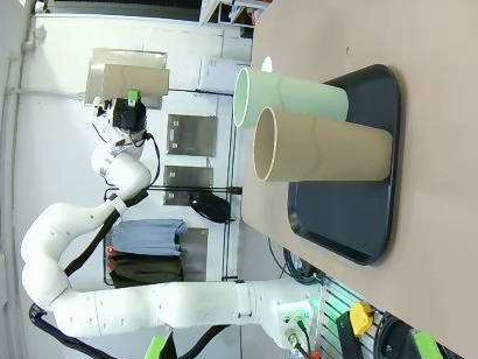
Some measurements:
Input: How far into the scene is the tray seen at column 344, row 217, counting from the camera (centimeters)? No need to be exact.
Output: about 62 centimeters
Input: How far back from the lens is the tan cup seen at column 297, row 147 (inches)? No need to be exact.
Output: about 17 inches
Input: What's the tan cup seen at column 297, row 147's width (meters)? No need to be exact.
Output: about 0.07 meters
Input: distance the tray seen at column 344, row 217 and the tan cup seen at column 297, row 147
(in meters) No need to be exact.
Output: about 0.21 meters
